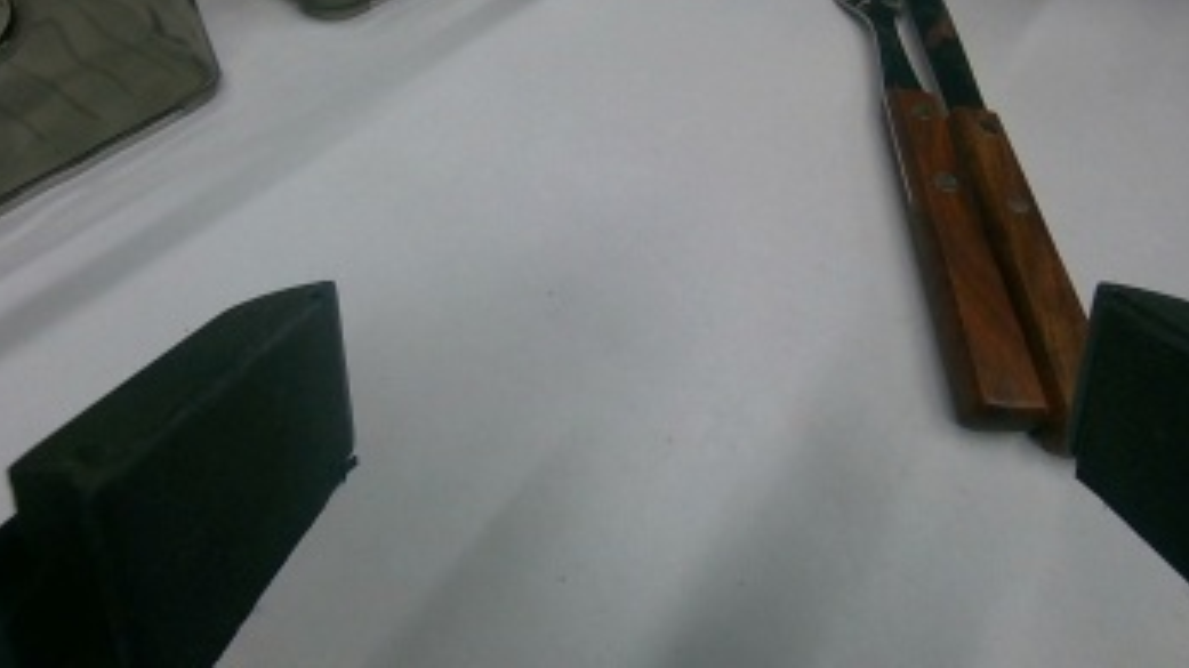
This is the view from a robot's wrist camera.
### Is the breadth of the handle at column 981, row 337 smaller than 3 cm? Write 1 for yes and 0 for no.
1

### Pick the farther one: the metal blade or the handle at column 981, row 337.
The farther one is the metal blade.

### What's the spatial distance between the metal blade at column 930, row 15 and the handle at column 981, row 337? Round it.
Looks like 13 cm.

